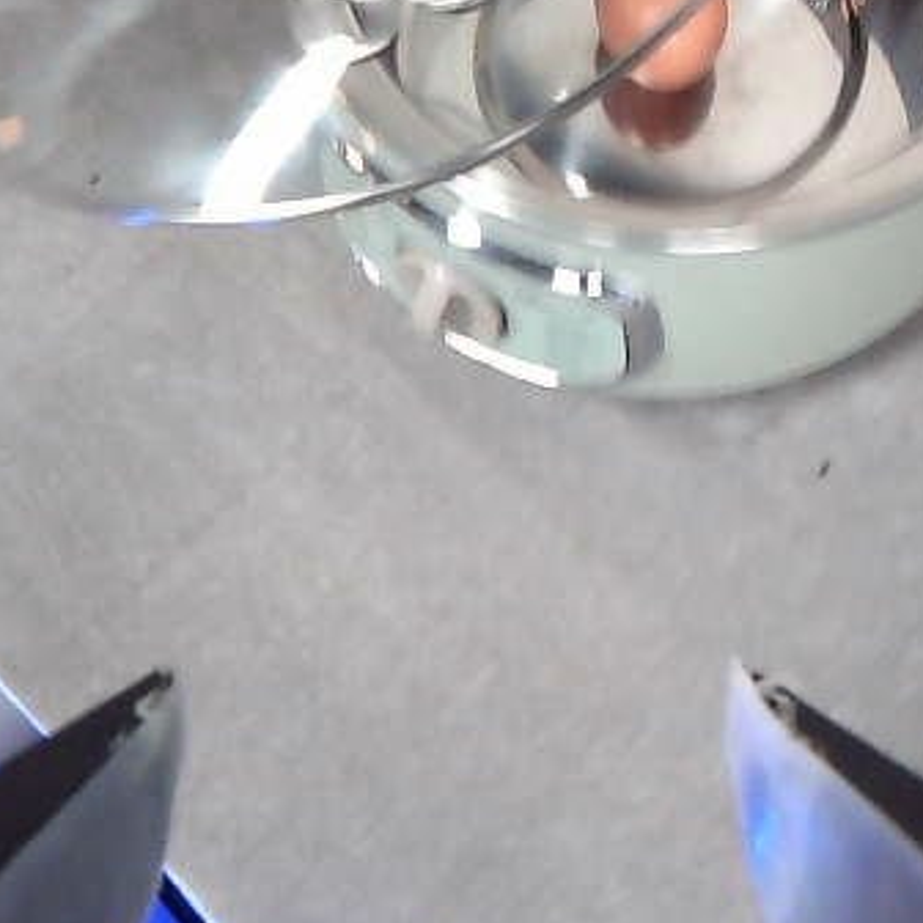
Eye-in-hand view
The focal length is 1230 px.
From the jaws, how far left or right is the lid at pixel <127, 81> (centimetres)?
14.0 centimetres to the left or so.

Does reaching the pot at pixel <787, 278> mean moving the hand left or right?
I'd say right.

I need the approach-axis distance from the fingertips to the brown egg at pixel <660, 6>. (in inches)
That'd be 12.1 inches.

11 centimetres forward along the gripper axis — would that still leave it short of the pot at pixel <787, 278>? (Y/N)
Y.

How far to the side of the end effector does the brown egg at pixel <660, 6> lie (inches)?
2.3 inches to the right.

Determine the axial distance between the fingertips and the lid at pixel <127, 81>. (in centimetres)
Roughly 40.9 centimetres ahead of the tips.

